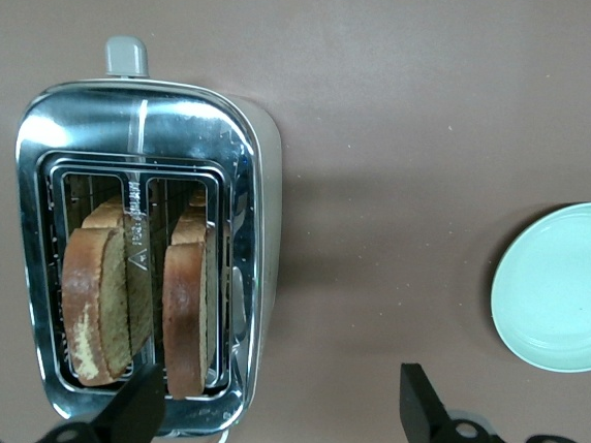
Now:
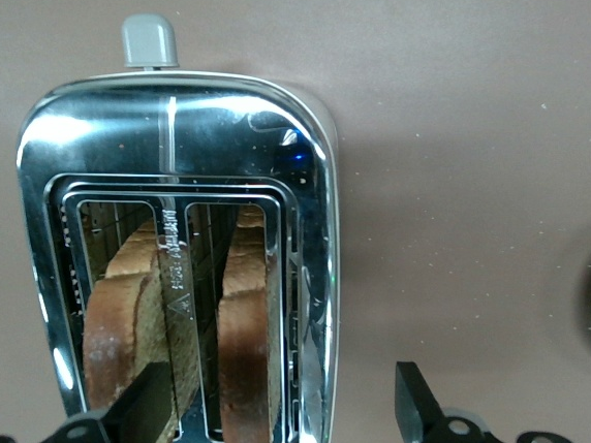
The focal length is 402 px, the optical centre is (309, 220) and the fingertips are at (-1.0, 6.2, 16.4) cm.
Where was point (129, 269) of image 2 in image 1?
[100, 224]
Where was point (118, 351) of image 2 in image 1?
[88, 277]
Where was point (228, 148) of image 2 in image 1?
[181, 137]
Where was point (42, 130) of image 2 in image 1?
[39, 117]
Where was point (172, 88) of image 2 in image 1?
[141, 92]
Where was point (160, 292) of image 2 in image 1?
[123, 247]
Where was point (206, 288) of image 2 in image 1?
[160, 251]
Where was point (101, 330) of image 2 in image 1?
[77, 262]
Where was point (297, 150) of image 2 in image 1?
[231, 142]
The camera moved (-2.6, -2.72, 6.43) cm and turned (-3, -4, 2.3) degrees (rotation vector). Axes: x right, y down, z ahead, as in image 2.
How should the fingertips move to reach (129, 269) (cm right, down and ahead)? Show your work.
Match in image 1: (100, 224)
Lens distortion: small
Without the rotation = (100, 224) rotated by (3, 4, -2.3) degrees = (134, 211)
Disparity in y = 211 - 269 = -58 px
Pixels from centre = 211 - 220 = -9 px
Depth = (focal length * move down - pixels from centre * move ahead) / disparity = (402 * (-2.72) - (-9) * 6.43) / (-58) = (-1093.44 - (-57.87)) / (-58) = -1035.57 / (-58) = 17.9 cm
Right of the camera = (x - centre x) * depth / focal length = (129 - 309) * 17.9 / 402 = -8.0 cm
Down from the camera = (y - centre y) * depth / focal length = (269 - 220) * 17.9 / 402 = 2.2 cm
Offset = (right, down, depth) - fingertips = (-8.0, 2.2, 17.9) - (-1.0, 6.2, 16.4) = (-7.0, -4.0, 1.5) cm
Would closing now pinch that exact spot? no
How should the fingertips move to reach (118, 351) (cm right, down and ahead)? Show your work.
Match in image 1: (88, 277)
Lens distortion: small
Without the rotation = (88, 277) rotated by (3, 4, -2.3) degrees = (126, 262)
Disparity in y = 262 - 351 = -89 px
Pixels from centre = 262 - 220 = 42 px
Depth = (focal length * move down - pixels from centre * move ahead) / disparity = (402 * (-2.72) - 42 * 6.43) / (-89) = (-1093.44 - 270.06) / (-89) = -1363.5 / (-89) = 15.3 cm
Right of the camera = (x - centre x) * depth / focal length = (118 - 309) * 15.3 / 402 = -7.3 cm
Down from the camera = (y - centre y) * depth / focal length = (351 - 220) * 15.3 / 402 = 5.0 cm
Offset = (right, down, depth) - fingertips = (-7.3, 5.0, 15.3) - (-1.0, 6.2, 16.4) = (-6.3, -1.2, -1.1) cm
Would closing now pinch that exact spot? no
